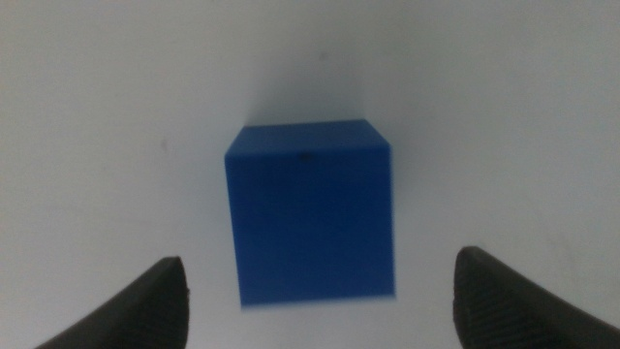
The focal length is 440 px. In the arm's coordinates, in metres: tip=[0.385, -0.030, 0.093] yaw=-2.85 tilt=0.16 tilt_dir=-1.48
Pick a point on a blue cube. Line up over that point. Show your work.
Blue cube: at (312, 210)
Where the gripper would land: (324, 254)
Gap right in the image ≈ -0.003 m
Gap up in the image ≈ 0.014 m
Image right, in the arm's axes = (cos(yaw), sin(yaw)) = (cos(-2.85), sin(-2.85)) = (-0.958, -0.287)
Image up, in the arm's axes = (-sin(yaw), cos(yaw)) = (0.287, -0.958)
Move = gap right · image right + gap up · image up = -0.003 · (-0.958, -0.287) + 0.014 · (0.287, -0.958) = (0.007, -0.013) m
Goal = tip + move = (0.385, -0.030) + (0.007, -0.013) = (0.392, -0.043) m
Distance to move = √(0.007² + (-0.013)²) = 0.015 m
Lined up before moving (within 0.02 m)? 0.015 < 0.02, so yes
